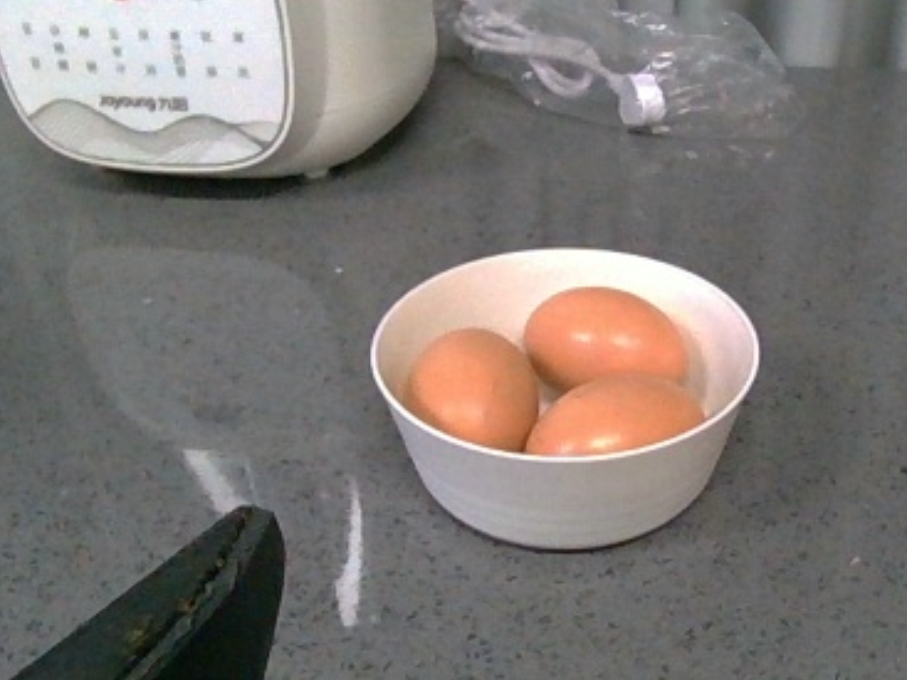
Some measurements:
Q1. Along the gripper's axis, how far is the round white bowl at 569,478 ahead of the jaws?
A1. About 128 millimeters.

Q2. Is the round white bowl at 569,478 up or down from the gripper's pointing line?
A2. Down.

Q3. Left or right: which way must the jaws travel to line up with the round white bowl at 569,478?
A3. Left.

